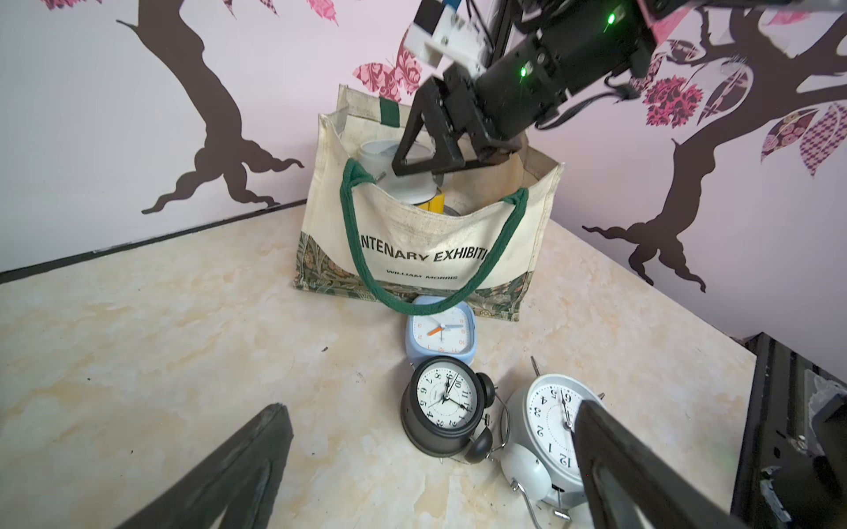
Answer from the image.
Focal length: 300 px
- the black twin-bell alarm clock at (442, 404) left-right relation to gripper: Right.
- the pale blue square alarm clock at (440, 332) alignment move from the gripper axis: 2 centimeters right, 18 centimeters down.
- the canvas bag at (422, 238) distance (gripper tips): 20 centimeters.
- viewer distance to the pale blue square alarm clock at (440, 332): 39 centimeters.
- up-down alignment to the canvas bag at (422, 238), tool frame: 3 centimeters down.
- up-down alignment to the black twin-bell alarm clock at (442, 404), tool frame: 19 centimeters down.
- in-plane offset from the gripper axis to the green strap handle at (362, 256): 7 centimeters left, 5 centimeters down.
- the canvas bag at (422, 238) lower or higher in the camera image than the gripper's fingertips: Higher.
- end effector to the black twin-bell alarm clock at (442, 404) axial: 15 centimeters.
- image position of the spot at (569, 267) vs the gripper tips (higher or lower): Higher.
